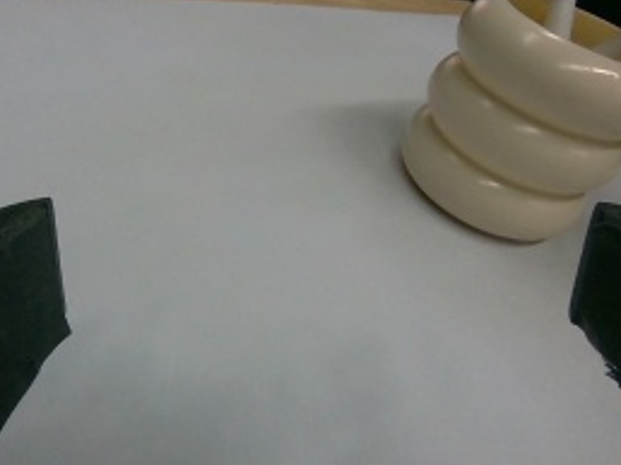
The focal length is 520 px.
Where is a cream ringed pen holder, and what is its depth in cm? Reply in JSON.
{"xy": [535, 112], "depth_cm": 22.7}
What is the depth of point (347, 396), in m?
0.178
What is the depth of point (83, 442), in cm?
14.4
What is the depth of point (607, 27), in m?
0.270
